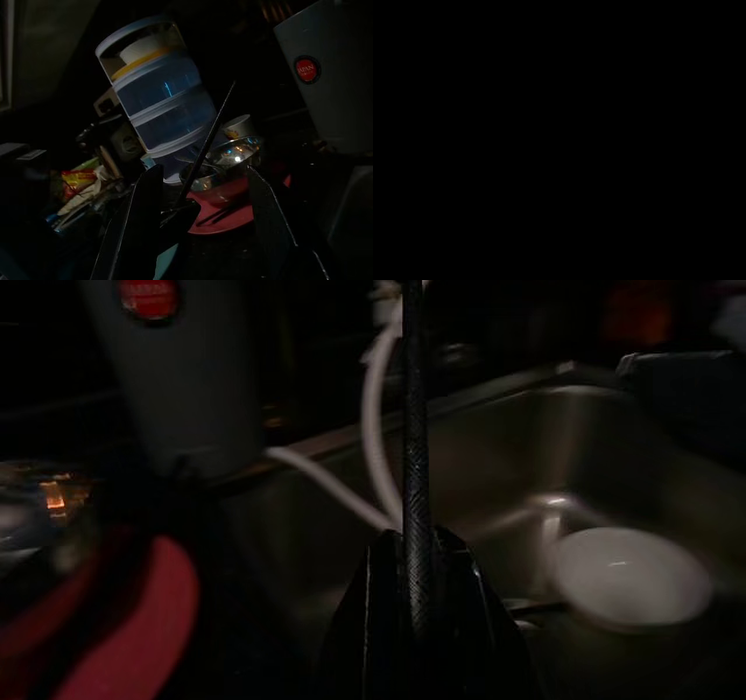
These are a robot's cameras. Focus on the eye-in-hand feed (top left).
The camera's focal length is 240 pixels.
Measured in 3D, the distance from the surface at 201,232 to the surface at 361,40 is 36 cm.
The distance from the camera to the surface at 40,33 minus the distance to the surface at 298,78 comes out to 39 cm.
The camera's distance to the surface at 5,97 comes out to 116 cm.
